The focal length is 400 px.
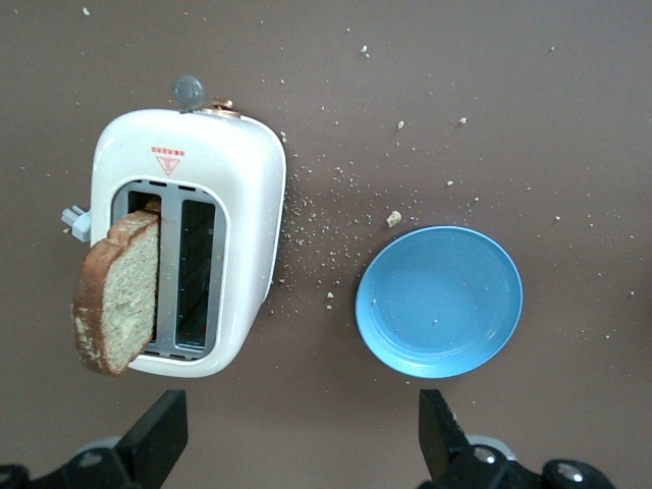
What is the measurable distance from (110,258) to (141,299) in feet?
0.20

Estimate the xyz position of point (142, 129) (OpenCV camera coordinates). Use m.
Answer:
(-0.132, -0.084, 0.277)

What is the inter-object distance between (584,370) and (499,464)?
20.59 inches

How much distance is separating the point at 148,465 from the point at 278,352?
0.40 metres

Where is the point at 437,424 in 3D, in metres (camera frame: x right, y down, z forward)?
(0.034, 0.054, 0.122)

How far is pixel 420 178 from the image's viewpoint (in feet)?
1.47

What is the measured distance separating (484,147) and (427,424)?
1.223 feet

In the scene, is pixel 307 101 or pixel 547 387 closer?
pixel 307 101

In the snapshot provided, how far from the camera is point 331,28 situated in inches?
15.83

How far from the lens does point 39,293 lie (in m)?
0.49

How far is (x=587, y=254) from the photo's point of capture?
18.56 inches

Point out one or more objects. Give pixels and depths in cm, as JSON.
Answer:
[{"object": "blue plate", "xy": [438, 302], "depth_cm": 48.6}, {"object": "white toaster", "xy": [250, 204], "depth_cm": 29.9}]

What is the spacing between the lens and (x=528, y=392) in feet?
1.74

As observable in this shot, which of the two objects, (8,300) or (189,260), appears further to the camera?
(8,300)

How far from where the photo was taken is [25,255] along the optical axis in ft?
1.55

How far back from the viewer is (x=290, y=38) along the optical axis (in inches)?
15.94

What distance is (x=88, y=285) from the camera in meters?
0.24

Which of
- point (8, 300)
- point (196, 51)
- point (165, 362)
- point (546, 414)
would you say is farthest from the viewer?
point (546, 414)
